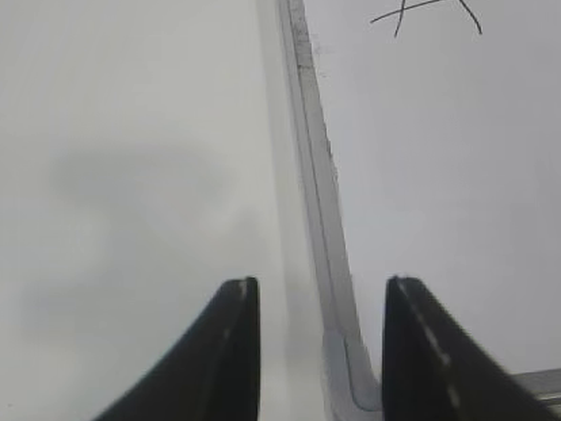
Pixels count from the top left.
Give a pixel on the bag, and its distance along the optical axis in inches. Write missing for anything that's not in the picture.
missing

